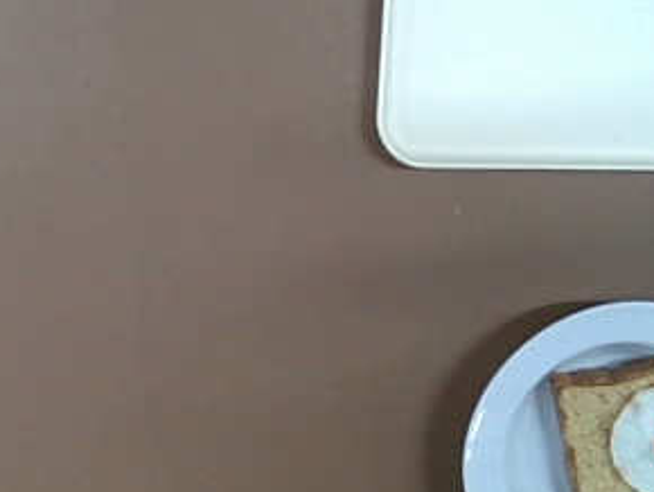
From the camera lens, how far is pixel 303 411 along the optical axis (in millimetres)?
628

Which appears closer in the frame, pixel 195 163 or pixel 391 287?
pixel 195 163

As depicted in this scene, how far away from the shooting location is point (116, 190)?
0.57 meters

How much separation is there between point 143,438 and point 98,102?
23.7 centimetres

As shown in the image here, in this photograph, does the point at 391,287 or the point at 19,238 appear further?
the point at 391,287

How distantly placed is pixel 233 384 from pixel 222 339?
34 mm

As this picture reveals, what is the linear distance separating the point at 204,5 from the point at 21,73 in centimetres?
12.6

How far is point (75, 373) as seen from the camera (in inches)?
23.20

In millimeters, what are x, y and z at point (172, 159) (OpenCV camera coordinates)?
(-103, -58, 575)

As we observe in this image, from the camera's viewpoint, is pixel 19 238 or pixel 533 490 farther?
pixel 533 490

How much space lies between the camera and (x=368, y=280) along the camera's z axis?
0.62 meters

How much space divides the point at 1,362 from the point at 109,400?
0.262 feet

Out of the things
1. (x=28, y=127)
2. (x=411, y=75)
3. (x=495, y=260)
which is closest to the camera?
(x=28, y=127)

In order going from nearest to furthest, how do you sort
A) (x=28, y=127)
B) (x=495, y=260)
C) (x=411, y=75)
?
(x=28, y=127), (x=411, y=75), (x=495, y=260)

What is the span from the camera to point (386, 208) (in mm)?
612

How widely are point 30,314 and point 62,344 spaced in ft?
0.10

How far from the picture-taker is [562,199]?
2.087 feet

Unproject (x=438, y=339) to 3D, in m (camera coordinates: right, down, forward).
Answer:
(0.076, 0.066, 0.638)

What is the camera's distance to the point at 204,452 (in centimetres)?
61.9

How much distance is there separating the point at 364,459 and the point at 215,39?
315mm

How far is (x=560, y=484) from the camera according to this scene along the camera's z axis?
664mm

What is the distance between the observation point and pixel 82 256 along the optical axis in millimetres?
575

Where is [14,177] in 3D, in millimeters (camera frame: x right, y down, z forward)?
(-206, -46, 556)
